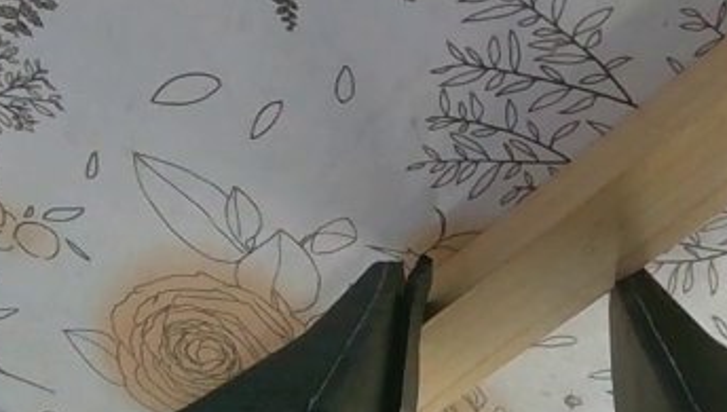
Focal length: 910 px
Looking at the spot at pixel 485,60 and the spot at pixel 563,389, what sits nearer the lens is the spot at pixel 485,60.
The nearer to the camera, of the spot at pixel 180,360 and the spot at pixel 468,100, is the spot at pixel 468,100.
The distance from the camera to the spot at pixel 138,222 is one hundred seventy millimetres.
From where the picture was taken, the spot at pixel 248,315 is about one hundred seventy-seven millimetres away.
